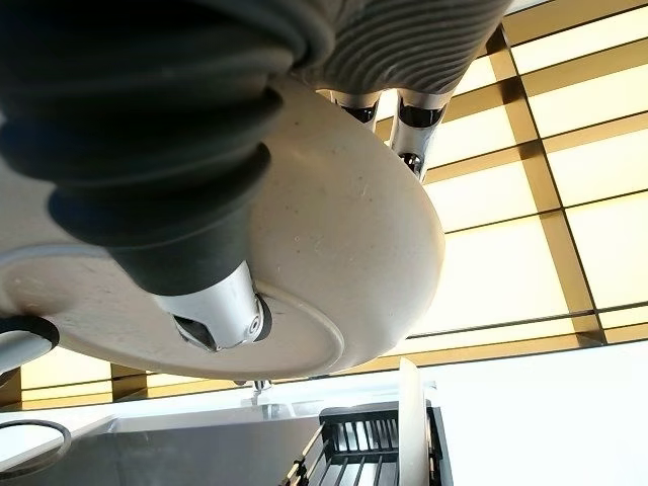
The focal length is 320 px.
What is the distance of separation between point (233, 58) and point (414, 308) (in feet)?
0.42

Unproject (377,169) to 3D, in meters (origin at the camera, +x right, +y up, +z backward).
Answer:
(0.021, 0.027, -0.097)

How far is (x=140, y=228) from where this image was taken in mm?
60

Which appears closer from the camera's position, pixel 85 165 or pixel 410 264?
pixel 85 165

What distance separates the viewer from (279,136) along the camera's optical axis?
83mm

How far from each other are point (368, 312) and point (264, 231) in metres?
0.06

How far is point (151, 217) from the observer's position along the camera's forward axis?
60 mm

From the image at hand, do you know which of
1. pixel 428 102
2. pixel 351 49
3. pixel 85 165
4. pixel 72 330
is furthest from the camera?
pixel 72 330

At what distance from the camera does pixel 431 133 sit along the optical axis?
13.6 cm

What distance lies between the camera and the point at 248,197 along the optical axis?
0.07m

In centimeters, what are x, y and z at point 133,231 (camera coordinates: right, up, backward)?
(-3.3, 0.5, -6.0)

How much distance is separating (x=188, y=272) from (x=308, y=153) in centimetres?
4.4

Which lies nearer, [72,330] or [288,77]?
[288,77]

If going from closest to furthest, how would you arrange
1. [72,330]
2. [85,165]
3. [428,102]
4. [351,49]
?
[85,165] → [351,49] → [428,102] → [72,330]

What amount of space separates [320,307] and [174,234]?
0.08m

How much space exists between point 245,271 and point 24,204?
0.07 metres

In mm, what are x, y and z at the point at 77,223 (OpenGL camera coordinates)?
(-44, 7, -61)

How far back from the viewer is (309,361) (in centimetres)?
17.3

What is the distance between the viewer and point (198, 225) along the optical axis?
0.06 meters

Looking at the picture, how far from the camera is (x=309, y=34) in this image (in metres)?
0.06

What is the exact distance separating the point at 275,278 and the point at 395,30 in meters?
0.08

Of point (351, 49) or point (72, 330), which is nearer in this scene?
point (351, 49)

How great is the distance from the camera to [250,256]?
112 mm
